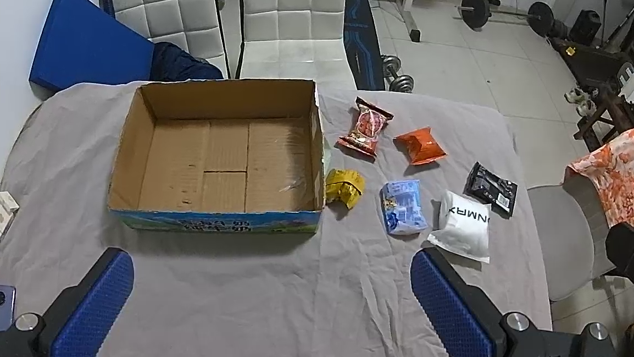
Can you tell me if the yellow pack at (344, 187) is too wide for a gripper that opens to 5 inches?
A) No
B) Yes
A
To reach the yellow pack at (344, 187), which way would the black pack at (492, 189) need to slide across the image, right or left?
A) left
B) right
A
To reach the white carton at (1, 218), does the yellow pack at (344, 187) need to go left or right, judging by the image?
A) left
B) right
A
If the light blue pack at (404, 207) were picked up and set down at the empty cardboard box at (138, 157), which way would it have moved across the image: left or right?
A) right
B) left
B
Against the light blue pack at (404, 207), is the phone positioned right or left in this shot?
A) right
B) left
B
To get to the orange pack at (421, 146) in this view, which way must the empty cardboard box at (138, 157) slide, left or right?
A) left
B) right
B
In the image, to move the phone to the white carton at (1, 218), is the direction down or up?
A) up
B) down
A
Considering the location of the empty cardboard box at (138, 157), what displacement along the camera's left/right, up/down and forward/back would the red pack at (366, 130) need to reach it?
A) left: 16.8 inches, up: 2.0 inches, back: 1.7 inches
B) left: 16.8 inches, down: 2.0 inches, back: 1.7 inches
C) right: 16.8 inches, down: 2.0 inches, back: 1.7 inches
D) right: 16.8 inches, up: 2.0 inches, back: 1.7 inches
B
